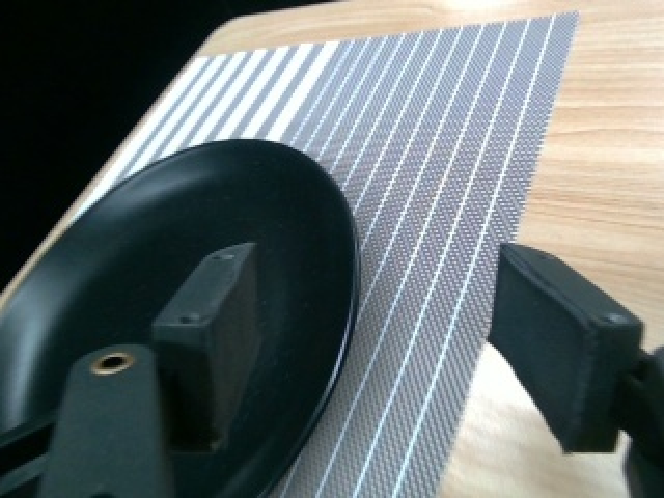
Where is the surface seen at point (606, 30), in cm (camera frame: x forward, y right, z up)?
(22.0, 13.7, 10.9)

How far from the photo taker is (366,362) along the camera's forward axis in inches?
6.89

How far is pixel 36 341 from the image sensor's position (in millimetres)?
239

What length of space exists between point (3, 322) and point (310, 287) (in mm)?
172

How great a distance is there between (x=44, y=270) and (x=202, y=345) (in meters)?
0.233

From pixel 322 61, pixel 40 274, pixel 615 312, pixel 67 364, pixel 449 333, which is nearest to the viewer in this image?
pixel 615 312

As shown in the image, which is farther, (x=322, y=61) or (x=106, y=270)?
(x=322, y=61)

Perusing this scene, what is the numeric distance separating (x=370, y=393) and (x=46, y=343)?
0.179 meters

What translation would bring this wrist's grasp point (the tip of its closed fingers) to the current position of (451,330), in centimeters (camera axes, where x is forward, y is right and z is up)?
(5.6, 3.4, -2.4)

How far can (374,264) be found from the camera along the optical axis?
0.651ft

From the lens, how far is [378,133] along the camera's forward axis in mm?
245

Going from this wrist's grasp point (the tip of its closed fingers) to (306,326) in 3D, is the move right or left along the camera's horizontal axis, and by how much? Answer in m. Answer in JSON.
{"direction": "left", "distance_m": 0.021}

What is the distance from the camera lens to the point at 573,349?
7.4cm

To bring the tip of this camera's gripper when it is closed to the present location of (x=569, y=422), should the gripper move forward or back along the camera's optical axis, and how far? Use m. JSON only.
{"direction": "back", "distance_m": 0.035}

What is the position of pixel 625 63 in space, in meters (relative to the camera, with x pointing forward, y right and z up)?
(0.204, 0.135, 0.086)

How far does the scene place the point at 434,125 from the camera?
0.231m

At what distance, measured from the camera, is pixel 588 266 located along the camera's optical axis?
0.525ft

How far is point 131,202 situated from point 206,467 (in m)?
0.158

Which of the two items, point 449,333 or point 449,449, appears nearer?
point 449,449

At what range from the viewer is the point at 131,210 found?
26.4 centimetres

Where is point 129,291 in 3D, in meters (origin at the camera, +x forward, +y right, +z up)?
(0.244, -0.109, -0.023)

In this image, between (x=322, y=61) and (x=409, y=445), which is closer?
(x=409, y=445)

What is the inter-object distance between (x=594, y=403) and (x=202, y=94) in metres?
0.349

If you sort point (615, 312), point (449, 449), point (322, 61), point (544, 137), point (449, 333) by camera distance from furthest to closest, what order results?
point (322, 61), point (544, 137), point (449, 333), point (449, 449), point (615, 312)

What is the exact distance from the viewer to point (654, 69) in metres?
0.195

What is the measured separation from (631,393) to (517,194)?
0.132 metres

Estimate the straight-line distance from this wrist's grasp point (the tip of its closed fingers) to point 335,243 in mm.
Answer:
74
